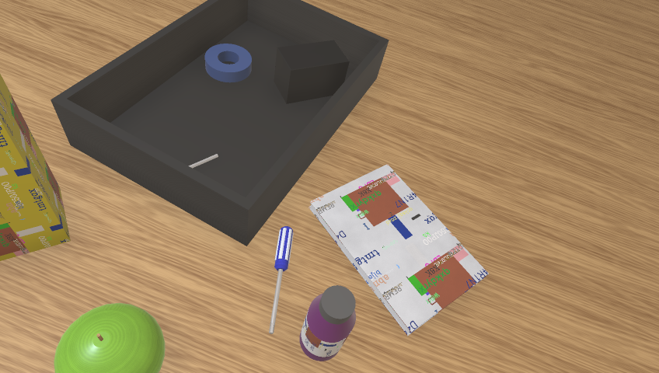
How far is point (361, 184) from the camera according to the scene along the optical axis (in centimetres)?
56.7

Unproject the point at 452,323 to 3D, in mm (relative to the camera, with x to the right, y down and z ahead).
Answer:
(137, 153, 485)

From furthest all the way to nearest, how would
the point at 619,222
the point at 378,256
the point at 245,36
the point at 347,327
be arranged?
the point at 245,36, the point at 619,222, the point at 378,256, the point at 347,327

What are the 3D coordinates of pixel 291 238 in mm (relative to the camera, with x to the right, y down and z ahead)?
(-44, 60, 503)

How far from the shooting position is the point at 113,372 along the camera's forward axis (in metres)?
0.34

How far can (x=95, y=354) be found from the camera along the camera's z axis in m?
0.34

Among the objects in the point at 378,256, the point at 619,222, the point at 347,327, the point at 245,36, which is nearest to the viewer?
the point at 347,327

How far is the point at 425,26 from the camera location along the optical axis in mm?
854

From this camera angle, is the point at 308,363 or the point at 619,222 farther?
the point at 619,222

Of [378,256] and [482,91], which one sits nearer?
[378,256]

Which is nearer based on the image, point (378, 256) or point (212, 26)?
point (378, 256)

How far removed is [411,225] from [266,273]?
18.7 cm

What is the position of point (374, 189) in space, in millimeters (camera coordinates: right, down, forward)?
(59, 4, 566)

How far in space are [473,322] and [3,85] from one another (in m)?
0.52

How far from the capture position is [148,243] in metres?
0.48

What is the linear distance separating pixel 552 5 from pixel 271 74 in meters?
0.73

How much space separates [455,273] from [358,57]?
1.240 feet

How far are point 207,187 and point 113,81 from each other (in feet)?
0.70

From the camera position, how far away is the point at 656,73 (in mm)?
900

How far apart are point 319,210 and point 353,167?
9.9 cm

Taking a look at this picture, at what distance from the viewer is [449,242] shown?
536mm

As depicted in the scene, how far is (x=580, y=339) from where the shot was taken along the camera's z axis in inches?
19.72

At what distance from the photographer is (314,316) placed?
0.38 meters
